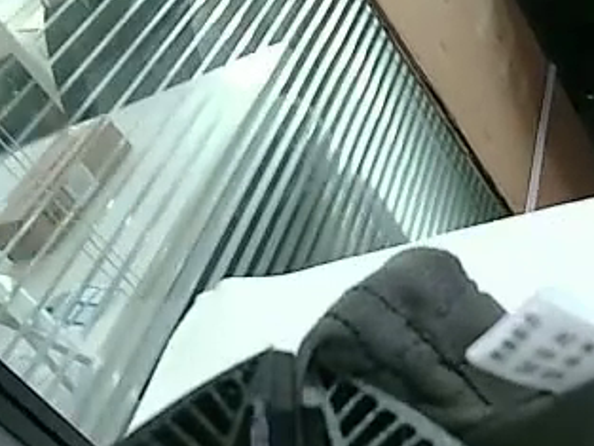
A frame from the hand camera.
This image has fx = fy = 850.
For the spot at column 188, row 315 versus the spot at column 200, row 40, closer to the camera is the spot at column 188, row 315.
The depth offset of the spot at column 593, row 82 relative to the spot at column 241, row 253 is 1.174 m.
In this photo, of the spot at column 560, row 18 and the spot at column 133, row 198, the one closer to the camera is the spot at column 133, row 198.
The camera sees the spot at column 234, row 412 at a depth of 0.116 m.
A string stretched from the spot at column 200, row 40 to the spot at column 560, row 18 would measure 1.295 m.
